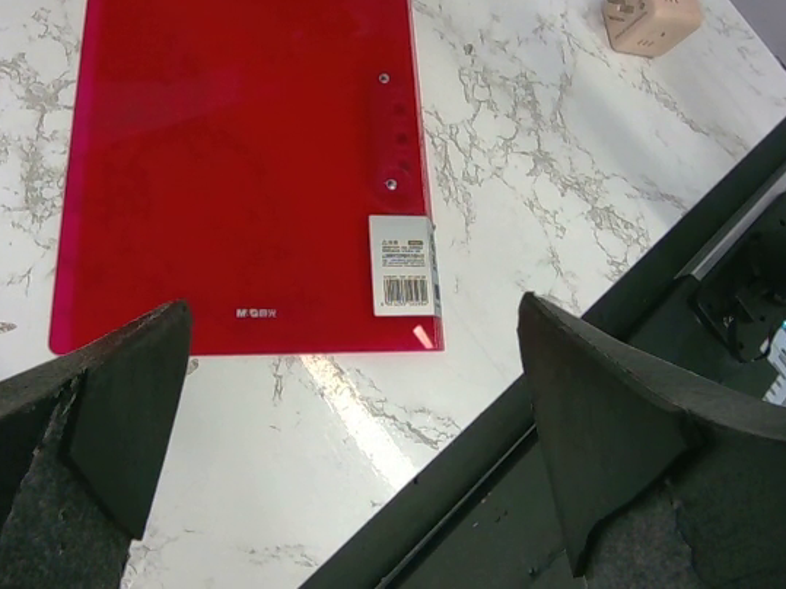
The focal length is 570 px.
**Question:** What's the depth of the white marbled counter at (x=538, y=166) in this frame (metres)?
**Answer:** 0.469 metres.

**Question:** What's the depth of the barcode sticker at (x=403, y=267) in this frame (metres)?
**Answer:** 0.390 metres.

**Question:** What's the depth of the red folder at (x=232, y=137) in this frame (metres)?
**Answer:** 0.389 metres.

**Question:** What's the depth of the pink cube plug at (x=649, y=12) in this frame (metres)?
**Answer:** 0.496 metres.

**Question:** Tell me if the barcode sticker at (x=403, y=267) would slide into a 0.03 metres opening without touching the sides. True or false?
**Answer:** False.

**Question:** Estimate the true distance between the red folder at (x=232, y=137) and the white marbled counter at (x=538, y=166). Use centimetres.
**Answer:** 24.8 centimetres.

